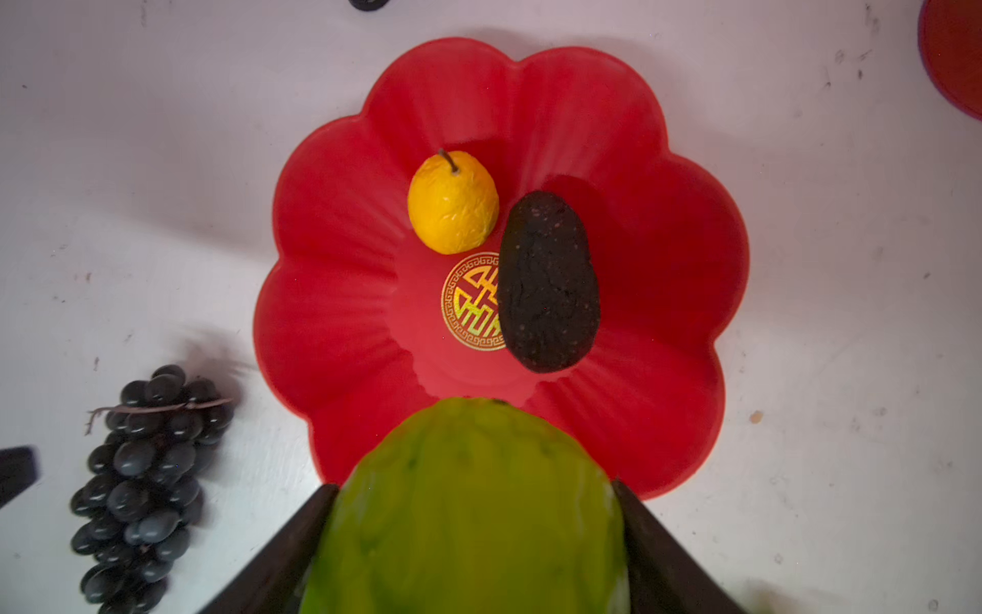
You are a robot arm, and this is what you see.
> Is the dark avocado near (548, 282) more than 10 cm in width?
nope
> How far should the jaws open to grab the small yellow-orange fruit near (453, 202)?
Best guess: 4.9 cm.
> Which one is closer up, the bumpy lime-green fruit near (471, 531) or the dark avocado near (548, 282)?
That would be the bumpy lime-green fruit.
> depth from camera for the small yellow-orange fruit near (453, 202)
Roughly 17.6 cm from the viewpoint.
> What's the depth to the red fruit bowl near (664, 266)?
18.7 cm from the camera.
